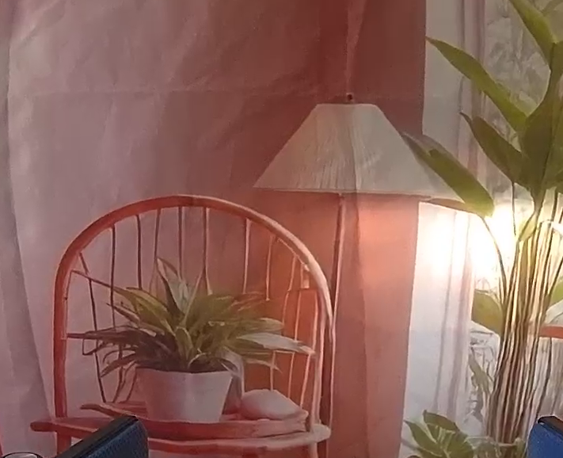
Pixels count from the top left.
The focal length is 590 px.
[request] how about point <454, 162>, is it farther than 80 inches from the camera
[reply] No.
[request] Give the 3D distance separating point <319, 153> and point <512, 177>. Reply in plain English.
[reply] About 11.0 inches, straight-line.
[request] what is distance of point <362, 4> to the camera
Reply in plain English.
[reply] Its depth is about 30.1 inches.
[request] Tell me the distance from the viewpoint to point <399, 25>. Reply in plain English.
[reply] Point <399, 25> sits about 30.2 inches away.
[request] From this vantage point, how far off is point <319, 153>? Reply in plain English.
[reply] Roughly 31.3 inches.
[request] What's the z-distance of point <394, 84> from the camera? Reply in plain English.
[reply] Maybe 30.7 inches.
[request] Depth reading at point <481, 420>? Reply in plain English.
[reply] 34.0 inches.
